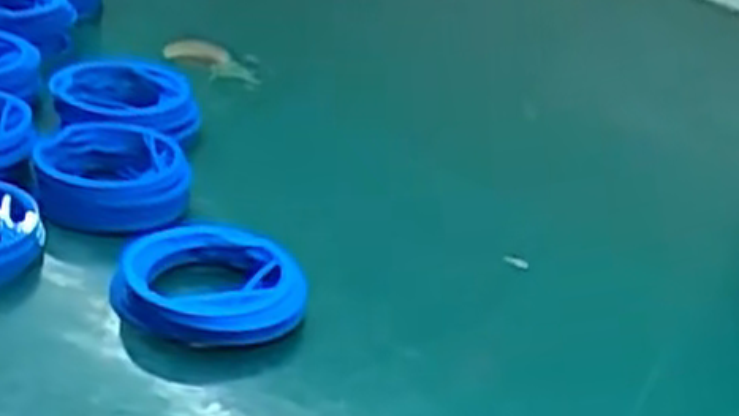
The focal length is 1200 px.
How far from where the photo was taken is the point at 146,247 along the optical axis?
682mm

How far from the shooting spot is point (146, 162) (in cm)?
76.7

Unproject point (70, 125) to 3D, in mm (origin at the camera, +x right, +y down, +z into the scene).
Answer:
(-203, -56, 804)

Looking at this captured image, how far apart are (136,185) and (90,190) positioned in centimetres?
2.8

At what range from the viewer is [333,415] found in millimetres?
588

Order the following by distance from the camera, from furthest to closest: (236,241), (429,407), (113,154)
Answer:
(113,154) → (236,241) → (429,407)

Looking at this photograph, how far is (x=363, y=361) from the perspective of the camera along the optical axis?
2.033 ft

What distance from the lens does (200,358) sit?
634 mm

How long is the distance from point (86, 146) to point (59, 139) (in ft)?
0.06

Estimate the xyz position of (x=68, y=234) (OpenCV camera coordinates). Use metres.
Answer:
(-0.185, 0.017, 0.730)

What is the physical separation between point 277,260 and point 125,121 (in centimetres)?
19.9

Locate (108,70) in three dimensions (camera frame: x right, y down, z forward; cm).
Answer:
(-18.7, -9.9, 85.0)

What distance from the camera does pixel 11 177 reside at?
0.73 metres

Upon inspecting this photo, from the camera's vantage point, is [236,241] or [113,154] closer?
[236,241]

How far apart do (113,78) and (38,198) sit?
15.4 centimetres

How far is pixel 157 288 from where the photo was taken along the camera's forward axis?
63.4 cm

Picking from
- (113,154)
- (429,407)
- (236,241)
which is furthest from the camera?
(113,154)

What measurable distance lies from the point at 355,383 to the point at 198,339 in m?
0.09

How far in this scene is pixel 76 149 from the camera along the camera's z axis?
2.621 feet

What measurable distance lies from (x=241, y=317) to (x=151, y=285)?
2.02 inches

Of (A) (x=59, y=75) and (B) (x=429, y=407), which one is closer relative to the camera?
(B) (x=429, y=407)

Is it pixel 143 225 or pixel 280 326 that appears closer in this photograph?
pixel 280 326

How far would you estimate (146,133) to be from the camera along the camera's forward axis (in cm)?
80.1
